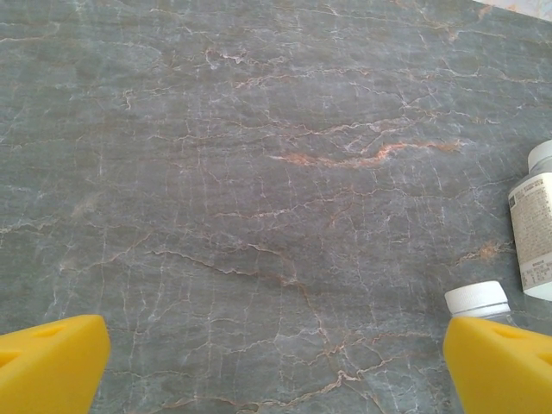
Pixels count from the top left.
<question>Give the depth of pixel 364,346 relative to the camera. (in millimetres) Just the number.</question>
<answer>220</answer>
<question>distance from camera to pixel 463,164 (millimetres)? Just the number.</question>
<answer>298</answer>
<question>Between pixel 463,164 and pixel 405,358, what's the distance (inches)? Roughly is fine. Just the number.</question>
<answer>7</answer>
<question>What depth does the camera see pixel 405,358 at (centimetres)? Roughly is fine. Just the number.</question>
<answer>22</answer>
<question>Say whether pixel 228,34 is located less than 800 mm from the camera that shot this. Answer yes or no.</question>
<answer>yes</answer>
